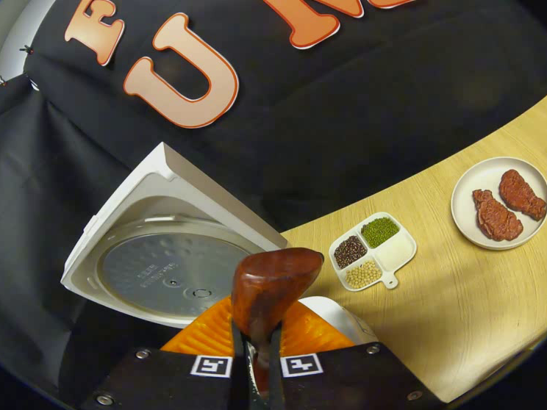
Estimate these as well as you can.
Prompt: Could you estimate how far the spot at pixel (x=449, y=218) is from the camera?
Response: It's roughly 0.387 m from the lens.

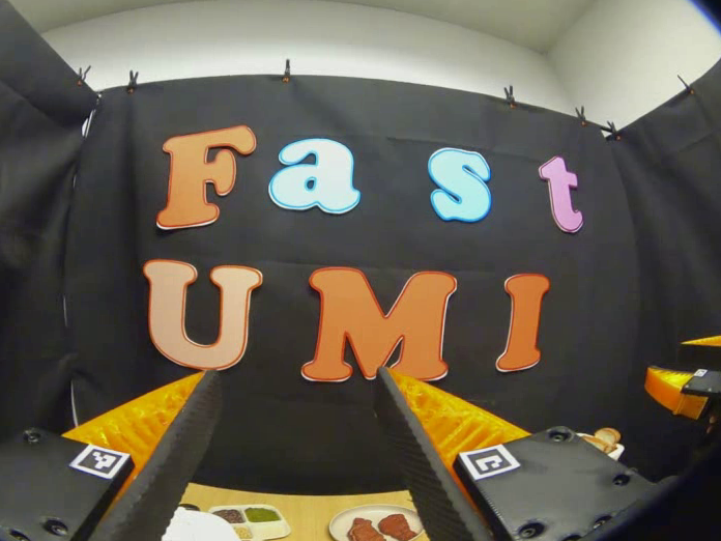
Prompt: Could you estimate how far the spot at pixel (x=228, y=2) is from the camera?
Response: It's roughly 0.916 m from the lens.

